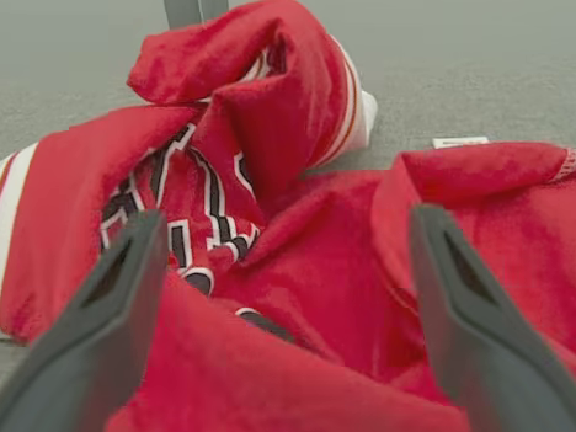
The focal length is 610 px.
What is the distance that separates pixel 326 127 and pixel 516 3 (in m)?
0.493

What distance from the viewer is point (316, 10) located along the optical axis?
64.9cm

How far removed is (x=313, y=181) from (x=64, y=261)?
0.341 feet

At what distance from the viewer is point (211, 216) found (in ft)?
0.741

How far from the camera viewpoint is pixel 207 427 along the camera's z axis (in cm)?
15.5

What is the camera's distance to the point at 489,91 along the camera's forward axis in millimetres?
342

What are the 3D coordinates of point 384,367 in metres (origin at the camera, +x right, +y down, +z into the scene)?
(0.030, 0.046, 0.191)

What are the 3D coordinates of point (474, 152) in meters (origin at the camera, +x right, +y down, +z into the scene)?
(0.073, -0.025, 0.238)

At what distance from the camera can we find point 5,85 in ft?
1.300

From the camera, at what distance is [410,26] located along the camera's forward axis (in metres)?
0.650

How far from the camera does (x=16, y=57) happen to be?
0.734m

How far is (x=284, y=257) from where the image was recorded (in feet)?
0.765

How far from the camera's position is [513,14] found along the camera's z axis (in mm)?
630

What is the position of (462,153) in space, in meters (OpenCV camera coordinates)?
(0.068, -0.024, 0.237)
